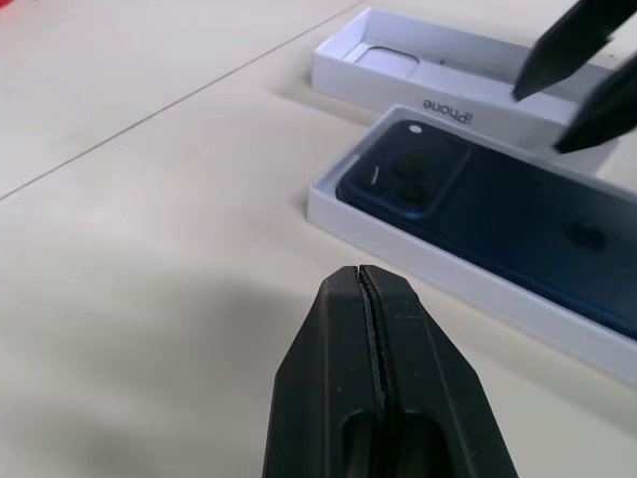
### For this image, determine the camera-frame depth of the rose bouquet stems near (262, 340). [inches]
I'd need a view that shows the rose bouquet stems, and this one doesn't.

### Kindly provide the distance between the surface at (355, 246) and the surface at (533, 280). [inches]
Estimated: 2.8 inches.

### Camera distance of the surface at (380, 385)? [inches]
Its depth is about 2.4 inches.

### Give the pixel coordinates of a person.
I can't find the person in this picture.

